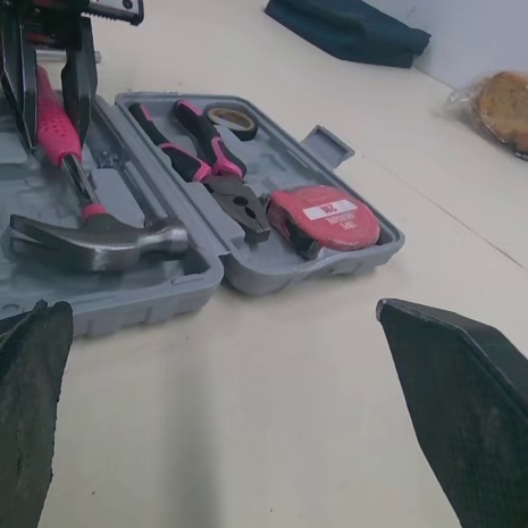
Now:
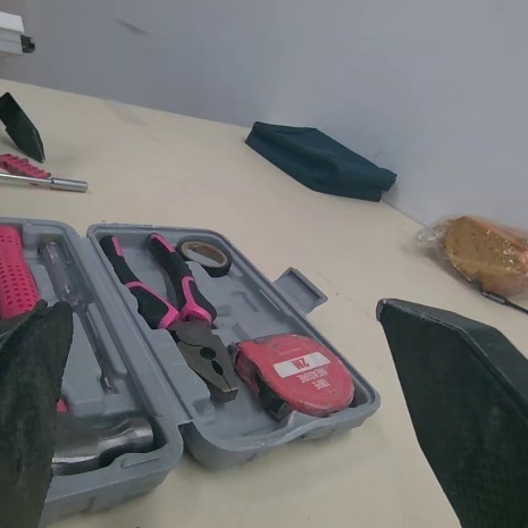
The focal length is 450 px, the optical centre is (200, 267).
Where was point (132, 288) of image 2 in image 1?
[164, 149]
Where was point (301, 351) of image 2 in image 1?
[329, 199]
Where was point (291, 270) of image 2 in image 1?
[318, 128]
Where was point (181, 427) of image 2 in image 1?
[220, 257]
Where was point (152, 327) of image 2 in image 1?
[187, 180]
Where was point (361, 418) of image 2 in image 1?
[387, 254]
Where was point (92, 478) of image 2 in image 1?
[148, 293]
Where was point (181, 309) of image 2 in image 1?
[212, 165]
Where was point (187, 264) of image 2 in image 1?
[215, 127]
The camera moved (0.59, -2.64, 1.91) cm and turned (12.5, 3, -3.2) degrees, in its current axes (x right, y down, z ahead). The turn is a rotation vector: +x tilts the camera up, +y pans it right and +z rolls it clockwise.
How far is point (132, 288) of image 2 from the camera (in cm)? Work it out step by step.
Match in image 1: (164, 149)
Lens distortion: small
Corrected for the turn = (164, 149) rotated by (-12.5, -3, 3.2) degrees = (145, 247)
Shift in y = 247 - 288 = -41 px
Pixels from centre = 247 - 267 = -20 px
Depth = (focal length * move down - pixels from centre * move ahead) / shift = (450 * (-2.64) - (-20) * 1.91) / (-41) = (-1188 - (-38.2)) / (-41) = -1149.8 / (-41) = 28.0 cm
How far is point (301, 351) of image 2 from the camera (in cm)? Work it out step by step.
Match in image 1: (329, 199)
Lens distortion: small
Corrected for the turn = (329, 199) rotated by (-12.5, -3, 3.2) degrees = (304, 304)
Shift in y = 304 - 351 = -47 px
Pixels from centre = 304 - 267 = 37 px
Depth = (focal length * move down - pixels from centre * move ahead) / shift = (450 * (-2.64) - 37 * 1.91) / (-47) = (-1188 - 70.67) / (-47) = -1258.67 / (-47) = 26.8 cm
